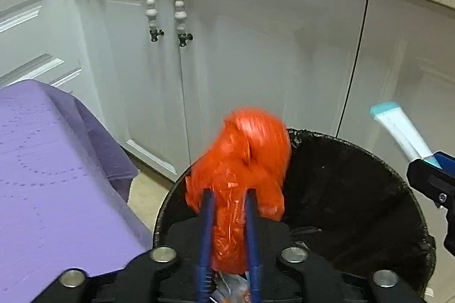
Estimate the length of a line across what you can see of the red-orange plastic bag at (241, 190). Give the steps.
Physical size ~ 4.9 cm
Endpoints: (196, 161), (281, 216)
Apparent size = sqrt((281 - 196)**2 + (216 - 161)**2) = 101 px
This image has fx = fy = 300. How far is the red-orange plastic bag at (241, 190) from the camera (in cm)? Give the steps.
Distance from the camera = focal length * physical size / apparent size = 300 * 4.9 / 101 = 14.6 cm
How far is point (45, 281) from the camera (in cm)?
13.6
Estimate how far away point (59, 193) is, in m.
0.19
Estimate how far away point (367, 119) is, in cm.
42.2
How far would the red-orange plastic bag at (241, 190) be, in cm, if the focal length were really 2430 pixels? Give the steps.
Distance from the camera = focal length * physical size / apparent size = 2430 * 4.9 / 101 = 117.9 cm
